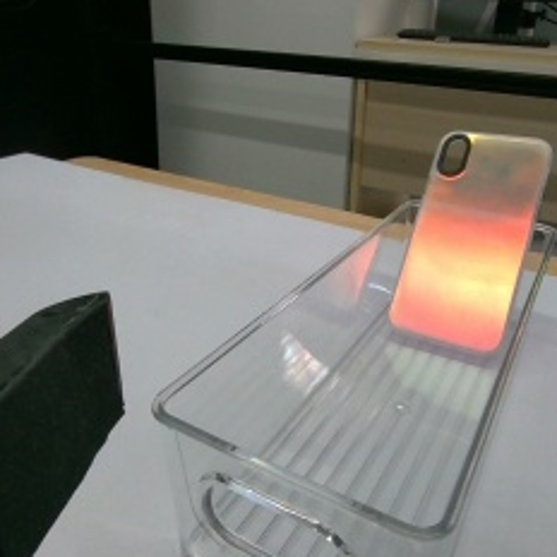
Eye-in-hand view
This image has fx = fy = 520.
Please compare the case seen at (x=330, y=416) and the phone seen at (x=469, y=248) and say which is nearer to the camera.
case
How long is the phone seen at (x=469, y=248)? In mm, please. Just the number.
140
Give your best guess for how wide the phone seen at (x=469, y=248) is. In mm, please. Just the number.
70
